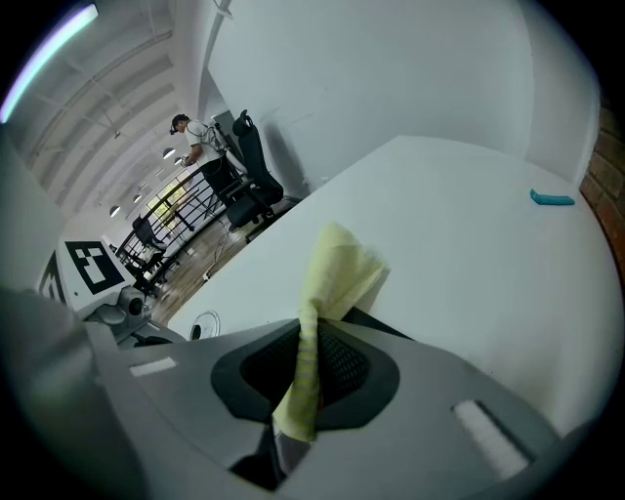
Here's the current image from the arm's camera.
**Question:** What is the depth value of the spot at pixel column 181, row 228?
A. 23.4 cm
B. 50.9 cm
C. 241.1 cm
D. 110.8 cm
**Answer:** C

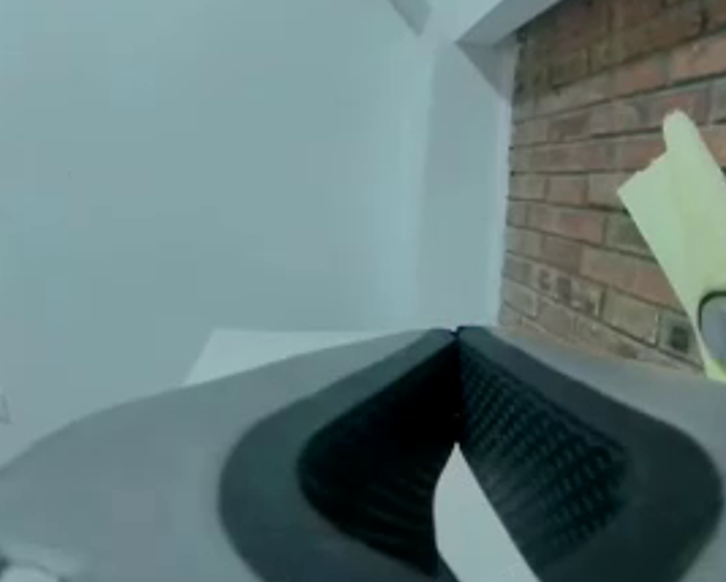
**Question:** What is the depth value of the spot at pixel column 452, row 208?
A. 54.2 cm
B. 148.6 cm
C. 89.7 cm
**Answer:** C

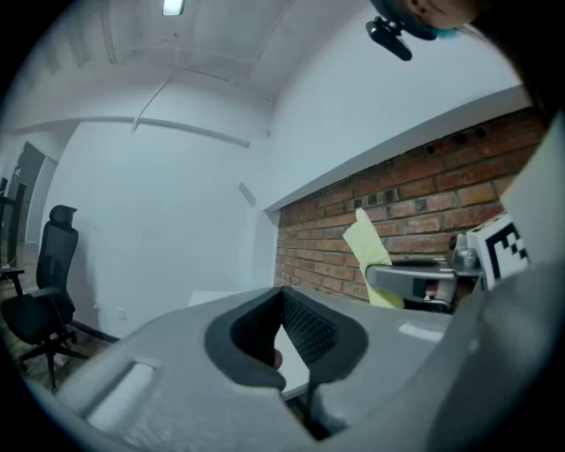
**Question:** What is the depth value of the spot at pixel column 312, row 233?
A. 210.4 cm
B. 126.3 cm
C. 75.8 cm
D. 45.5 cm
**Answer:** C

